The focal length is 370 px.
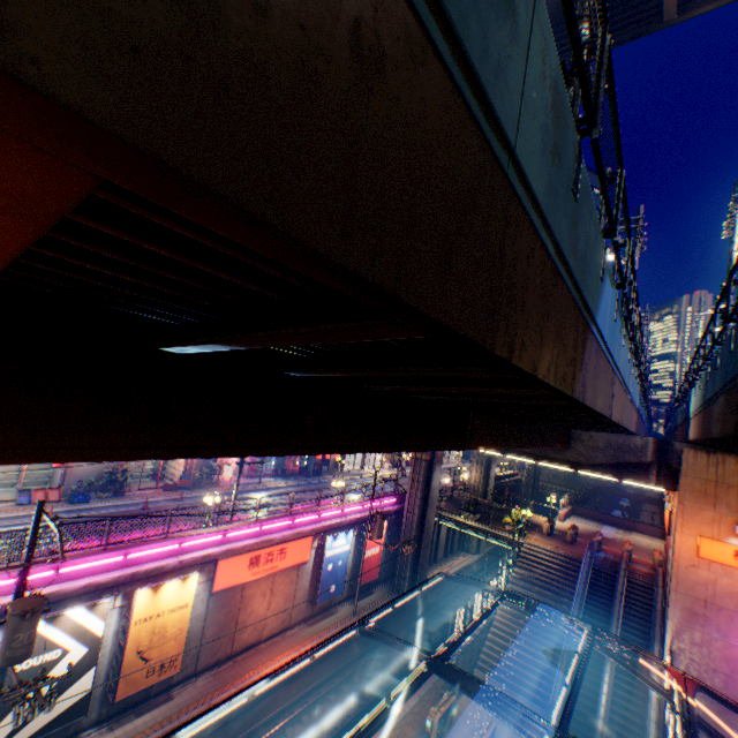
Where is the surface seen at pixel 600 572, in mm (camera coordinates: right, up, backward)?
(15742, -13858, -25125)

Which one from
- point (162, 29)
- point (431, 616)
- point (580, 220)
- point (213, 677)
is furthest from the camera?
point (431, 616)

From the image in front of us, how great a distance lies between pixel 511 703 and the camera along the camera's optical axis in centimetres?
1036

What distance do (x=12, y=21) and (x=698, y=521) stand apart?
27.2m

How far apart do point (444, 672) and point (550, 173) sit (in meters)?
14.1

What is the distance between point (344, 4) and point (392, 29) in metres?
0.28

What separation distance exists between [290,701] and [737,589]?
2301 centimetres

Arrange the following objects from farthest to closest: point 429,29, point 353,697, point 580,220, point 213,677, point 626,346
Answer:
point 353,697 → point 213,677 → point 626,346 → point 580,220 → point 429,29

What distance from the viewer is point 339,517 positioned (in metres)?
26.4

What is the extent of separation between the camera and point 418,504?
30.2 meters

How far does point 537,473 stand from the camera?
5909 centimetres

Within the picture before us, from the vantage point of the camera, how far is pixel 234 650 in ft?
65.4

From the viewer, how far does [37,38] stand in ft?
2.09

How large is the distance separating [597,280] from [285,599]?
24.4m

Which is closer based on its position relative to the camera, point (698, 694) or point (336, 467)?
point (698, 694)

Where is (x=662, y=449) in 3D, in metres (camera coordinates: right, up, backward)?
(16.71, -4.56, -21.02)

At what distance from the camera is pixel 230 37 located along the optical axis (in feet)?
2.96

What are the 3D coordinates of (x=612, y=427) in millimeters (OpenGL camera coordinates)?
(10534, -2515, -15938)

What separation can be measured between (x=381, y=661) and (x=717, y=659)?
17669mm

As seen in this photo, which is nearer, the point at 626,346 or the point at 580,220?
the point at 580,220

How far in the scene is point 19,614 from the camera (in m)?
10.9

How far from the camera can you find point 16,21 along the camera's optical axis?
0.62 m
